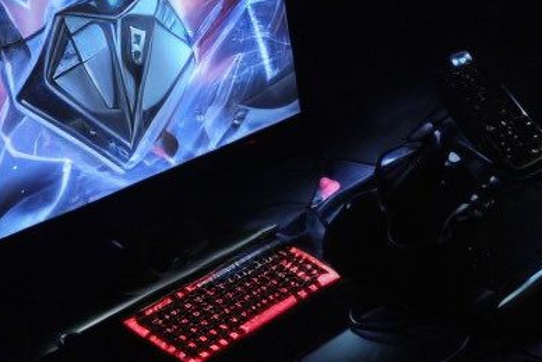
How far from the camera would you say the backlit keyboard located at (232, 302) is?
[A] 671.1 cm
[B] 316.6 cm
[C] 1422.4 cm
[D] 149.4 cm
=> [D]
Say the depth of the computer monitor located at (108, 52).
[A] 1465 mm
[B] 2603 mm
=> [A]
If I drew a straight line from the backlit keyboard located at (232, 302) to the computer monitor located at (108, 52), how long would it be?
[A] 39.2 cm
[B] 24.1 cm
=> [A]
